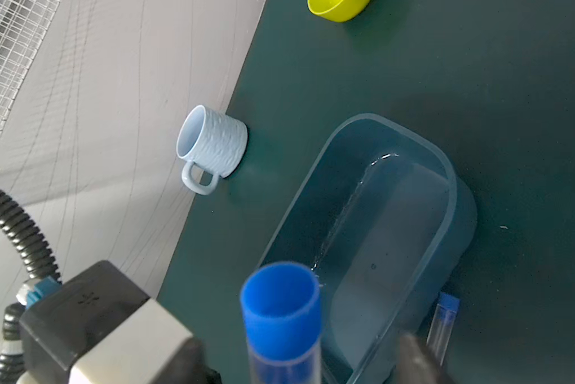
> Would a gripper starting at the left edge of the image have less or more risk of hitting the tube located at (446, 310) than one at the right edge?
less
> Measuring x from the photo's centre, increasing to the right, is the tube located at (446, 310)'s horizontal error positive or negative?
positive
